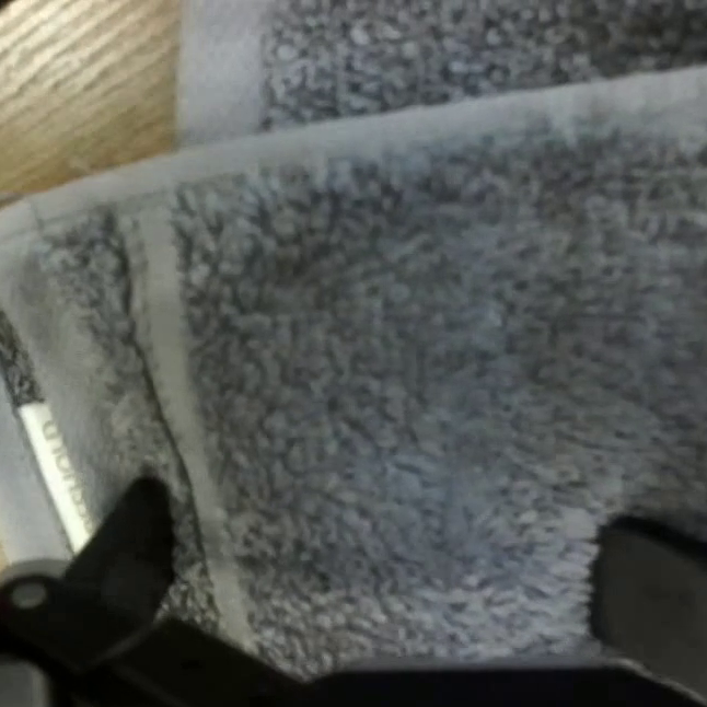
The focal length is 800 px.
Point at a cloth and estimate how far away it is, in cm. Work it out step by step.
Pixel: (452, 329)
Opposite edges: (448, 106), (535, 651)
Size in pixels = sqrt((535 - 448)**2 + (651 - 106)**2) = 552 px
Physical size ~ 9.8 cm
Distance from the camera = focal length * physical size / size in pixels = 800 * 9.8 / 552 = 14.2 cm
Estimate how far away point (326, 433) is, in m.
0.143
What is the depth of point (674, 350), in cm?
13.2
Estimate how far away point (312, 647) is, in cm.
9.1
